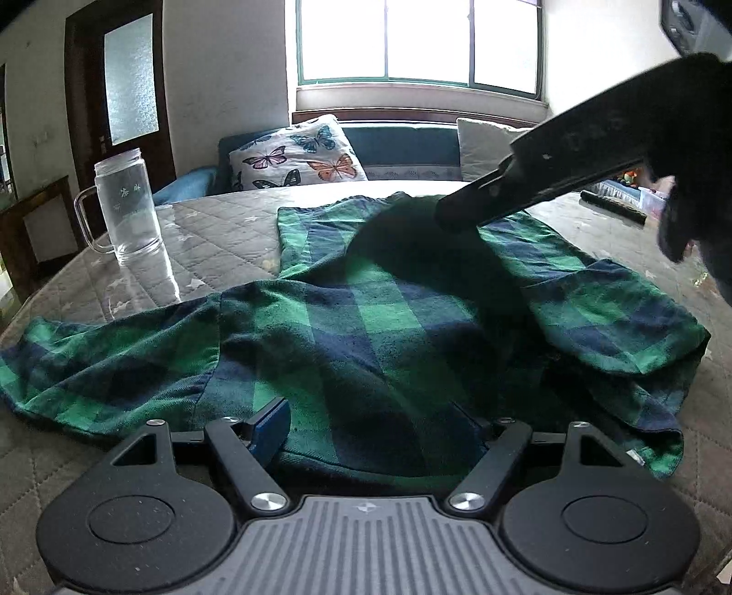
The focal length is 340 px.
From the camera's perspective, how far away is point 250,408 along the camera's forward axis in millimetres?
166

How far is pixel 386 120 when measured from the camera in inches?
78.03

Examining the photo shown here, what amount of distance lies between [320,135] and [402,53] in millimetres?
1363

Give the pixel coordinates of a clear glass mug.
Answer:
(128, 206)

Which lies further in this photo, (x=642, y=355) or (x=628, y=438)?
(x=642, y=355)

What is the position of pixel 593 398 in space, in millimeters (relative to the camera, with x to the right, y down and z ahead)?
(142, 48, 177)

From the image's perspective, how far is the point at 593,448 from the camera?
0.242 ft

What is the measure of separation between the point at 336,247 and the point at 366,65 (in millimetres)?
2582

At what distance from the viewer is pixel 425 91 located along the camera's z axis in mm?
2128

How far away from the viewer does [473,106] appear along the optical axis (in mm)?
2201

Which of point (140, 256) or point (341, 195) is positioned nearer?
point (140, 256)

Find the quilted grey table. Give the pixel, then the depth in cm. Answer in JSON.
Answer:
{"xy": [220, 229], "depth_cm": 43.1}

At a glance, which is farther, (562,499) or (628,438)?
(628,438)

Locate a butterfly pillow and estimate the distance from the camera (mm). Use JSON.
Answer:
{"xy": [298, 155], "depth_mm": 1492}

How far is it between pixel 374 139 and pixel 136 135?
1.832 m

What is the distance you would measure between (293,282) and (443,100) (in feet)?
8.592

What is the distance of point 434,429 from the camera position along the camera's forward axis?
0.544ft

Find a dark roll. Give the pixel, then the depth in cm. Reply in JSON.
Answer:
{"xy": [613, 206], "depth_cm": 55.7}

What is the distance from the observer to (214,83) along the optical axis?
1.494m

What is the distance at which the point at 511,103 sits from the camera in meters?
2.184

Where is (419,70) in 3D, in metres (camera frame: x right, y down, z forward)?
(0.399, -1.987, 2.127)
